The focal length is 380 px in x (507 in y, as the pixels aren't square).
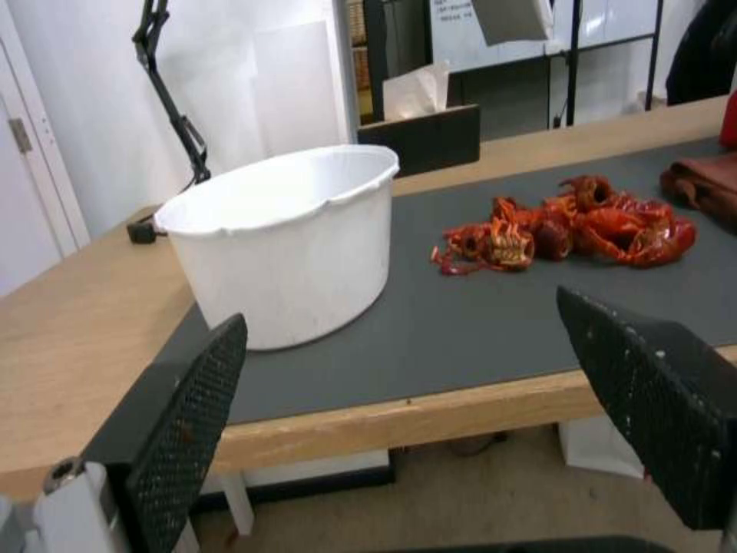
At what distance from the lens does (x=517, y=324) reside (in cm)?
29.9

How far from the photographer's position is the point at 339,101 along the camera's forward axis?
79.8 cm

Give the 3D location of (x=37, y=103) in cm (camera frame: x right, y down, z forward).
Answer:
(-65.7, -26.6, 74.0)

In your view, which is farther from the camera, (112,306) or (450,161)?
(450,161)

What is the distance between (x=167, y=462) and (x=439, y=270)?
33.3 cm

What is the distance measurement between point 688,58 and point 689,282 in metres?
1.683

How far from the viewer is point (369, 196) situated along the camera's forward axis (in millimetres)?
299

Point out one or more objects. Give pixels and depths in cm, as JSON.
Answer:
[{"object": "round white container", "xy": [285, 238], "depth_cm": 27.2}]

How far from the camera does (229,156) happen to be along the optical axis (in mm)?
874

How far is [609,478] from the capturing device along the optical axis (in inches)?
40.67

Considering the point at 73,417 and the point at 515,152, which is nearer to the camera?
the point at 73,417

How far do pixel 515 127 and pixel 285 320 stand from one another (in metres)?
2.724

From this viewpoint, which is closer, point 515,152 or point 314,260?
point 314,260

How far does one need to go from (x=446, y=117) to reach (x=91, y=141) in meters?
0.813

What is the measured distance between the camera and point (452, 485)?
1.078 metres

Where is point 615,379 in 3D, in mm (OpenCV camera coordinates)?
(59, 18, 89)

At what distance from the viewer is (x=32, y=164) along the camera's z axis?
725 mm

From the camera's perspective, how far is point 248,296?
0.288 metres
